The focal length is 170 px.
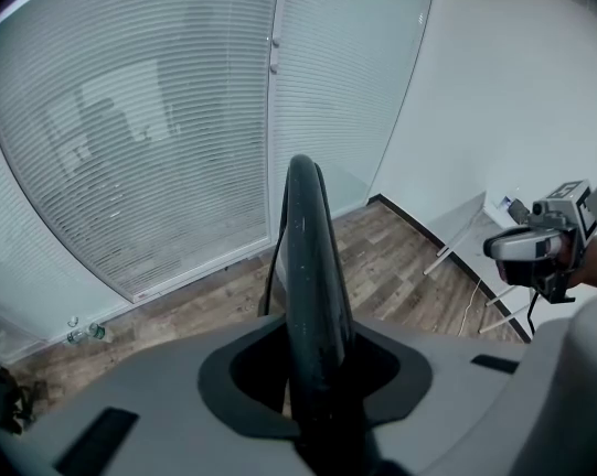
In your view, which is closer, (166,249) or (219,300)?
(166,249)

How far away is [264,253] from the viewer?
4.204ft

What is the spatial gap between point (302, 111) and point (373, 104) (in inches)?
21.87

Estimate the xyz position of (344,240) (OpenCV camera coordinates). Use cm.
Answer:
(41.5, 2.6, 145.4)

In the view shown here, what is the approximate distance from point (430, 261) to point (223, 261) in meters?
1.92

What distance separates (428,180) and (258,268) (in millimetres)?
1723

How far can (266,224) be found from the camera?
1.18 metres

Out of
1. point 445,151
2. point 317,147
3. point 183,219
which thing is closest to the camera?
point 183,219

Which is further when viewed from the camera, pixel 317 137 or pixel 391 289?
pixel 391 289

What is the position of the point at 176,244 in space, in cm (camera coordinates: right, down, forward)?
(-70.8, 3.7, 85.9)

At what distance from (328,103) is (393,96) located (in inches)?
24.34

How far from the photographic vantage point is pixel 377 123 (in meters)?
1.00

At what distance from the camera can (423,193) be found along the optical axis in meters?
1.39

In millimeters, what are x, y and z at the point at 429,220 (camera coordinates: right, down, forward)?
(1399, -180, 1468)

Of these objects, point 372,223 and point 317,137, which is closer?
point 317,137

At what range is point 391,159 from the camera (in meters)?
1.43

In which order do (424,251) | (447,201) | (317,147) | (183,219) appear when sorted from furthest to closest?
1. (424,251)
2. (447,201)
3. (317,147)
4. (183,219)

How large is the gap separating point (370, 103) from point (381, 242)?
1.19 metres

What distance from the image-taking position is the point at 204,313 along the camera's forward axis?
95.5cm

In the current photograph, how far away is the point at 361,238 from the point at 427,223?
2.711 ft

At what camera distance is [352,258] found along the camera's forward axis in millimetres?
1344

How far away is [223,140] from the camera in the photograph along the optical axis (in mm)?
645

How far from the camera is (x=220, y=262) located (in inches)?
45.10
